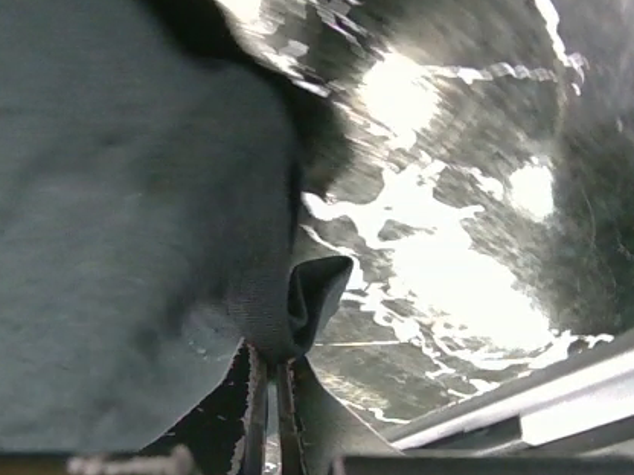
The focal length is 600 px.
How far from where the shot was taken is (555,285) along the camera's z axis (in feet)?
0.607

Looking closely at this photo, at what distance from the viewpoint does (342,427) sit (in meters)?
0.089

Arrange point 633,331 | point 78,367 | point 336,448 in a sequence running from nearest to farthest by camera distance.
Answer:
1. point 336,448
2. point 633,331
3. point 78,367

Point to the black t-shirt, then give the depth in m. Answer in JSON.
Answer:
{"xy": [14, 177], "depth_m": 0.164}

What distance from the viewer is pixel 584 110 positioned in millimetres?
138

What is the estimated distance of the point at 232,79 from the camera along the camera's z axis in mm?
136

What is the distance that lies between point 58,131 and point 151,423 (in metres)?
0.167

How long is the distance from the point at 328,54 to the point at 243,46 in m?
0.019

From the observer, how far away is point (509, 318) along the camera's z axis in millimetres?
199

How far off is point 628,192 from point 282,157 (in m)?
0.088

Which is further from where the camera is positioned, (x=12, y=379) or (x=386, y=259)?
(x=12, y=379)

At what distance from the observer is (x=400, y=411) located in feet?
0.840

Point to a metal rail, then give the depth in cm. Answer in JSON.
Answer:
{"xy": [578, 388], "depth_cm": 24.7}

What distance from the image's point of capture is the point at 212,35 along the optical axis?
129 millimetres

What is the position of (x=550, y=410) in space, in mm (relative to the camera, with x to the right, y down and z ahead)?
(101, 75, 260)

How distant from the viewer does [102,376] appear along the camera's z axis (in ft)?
0.797

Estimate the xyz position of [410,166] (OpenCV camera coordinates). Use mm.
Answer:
(23, -18, 154)

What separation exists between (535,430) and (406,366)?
83 millimetres

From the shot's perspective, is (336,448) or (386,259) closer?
(336,448)
